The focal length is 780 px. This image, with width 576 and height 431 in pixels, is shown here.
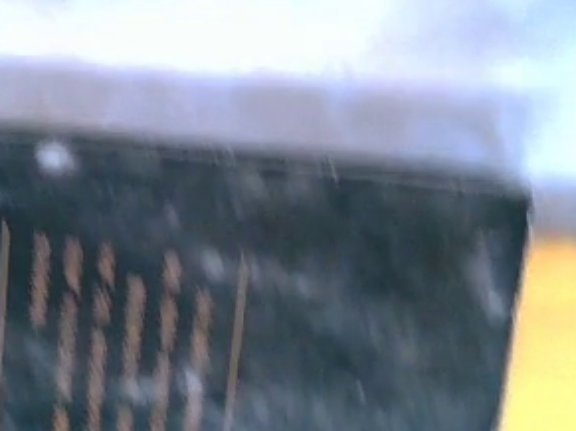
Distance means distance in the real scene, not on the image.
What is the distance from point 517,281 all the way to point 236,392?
0.058 meters

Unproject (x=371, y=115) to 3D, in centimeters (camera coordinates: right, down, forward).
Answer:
(1.7, -2.1, 16.7)

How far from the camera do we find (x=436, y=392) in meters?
0.155

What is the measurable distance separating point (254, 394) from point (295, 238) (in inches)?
1.32

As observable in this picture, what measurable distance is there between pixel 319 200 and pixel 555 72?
0.053m

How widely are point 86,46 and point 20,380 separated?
3.03 inches

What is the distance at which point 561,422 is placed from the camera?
0.532 ft

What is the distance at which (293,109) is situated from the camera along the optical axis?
0.169 metres

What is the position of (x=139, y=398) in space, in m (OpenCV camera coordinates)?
(-0.032, 0.039, 0.164)

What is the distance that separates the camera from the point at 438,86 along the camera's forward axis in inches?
6.51

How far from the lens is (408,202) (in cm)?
15.2

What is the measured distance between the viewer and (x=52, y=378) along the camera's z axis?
16.6 cm

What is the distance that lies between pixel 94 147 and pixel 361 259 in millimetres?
59

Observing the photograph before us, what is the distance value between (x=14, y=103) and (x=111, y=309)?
2.18 inches

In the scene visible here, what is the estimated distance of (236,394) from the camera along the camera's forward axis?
6.32 inches

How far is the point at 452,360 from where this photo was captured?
15.4 cm

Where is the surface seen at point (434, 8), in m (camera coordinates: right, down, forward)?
(0.029, -0.042, 0.164)

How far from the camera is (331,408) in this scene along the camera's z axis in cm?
15.8
